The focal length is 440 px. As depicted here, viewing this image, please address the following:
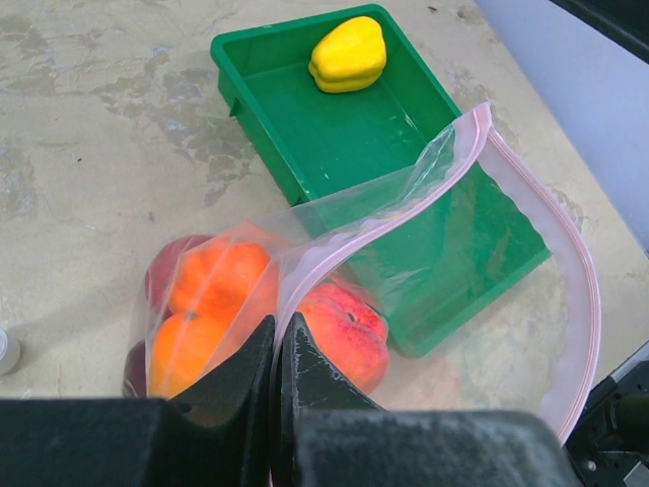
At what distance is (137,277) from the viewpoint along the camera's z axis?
38.1cm

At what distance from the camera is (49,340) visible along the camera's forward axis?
0.338 metres

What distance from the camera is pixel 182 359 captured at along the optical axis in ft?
0.803

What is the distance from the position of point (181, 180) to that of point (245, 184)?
0.066 meters

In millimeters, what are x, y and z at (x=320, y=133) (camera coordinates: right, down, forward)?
(-5, -129, 514)

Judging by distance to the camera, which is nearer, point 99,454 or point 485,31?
point 99,454

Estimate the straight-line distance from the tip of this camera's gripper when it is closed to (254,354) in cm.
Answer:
4.7

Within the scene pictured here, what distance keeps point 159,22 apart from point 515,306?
0.534m

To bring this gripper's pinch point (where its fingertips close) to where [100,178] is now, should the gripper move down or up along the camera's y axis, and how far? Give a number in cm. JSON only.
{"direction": "up", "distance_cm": 8.7}

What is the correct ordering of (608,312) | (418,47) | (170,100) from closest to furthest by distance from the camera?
(170,100)
(608,312)
(418,47)

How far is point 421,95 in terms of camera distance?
0.546m

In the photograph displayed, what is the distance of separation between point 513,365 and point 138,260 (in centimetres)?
41.4

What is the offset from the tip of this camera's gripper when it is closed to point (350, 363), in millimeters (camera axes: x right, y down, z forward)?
(28, 44, 106)

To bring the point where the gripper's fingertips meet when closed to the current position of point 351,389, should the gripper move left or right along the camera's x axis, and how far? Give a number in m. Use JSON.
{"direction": "right", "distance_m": 0.019}

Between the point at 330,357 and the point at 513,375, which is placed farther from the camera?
the point at 513,375

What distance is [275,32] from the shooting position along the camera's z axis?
470 mm

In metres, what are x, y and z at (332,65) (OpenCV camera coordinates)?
(0.008, -0.204, 0.500)

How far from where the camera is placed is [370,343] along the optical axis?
0.268 m

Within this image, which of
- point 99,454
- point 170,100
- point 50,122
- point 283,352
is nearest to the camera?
point 99,454

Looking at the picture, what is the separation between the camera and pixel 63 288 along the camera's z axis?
1.166 feet

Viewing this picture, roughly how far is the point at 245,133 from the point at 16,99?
220 millimetres

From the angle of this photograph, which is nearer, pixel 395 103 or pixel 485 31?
pixel 395 103

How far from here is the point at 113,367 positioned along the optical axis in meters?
0.348

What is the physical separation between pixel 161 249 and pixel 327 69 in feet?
0.910

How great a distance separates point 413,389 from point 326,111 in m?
0.331

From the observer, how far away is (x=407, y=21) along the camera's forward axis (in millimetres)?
659

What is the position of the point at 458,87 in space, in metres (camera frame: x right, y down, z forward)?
(0.195, -0.227, 0.643)
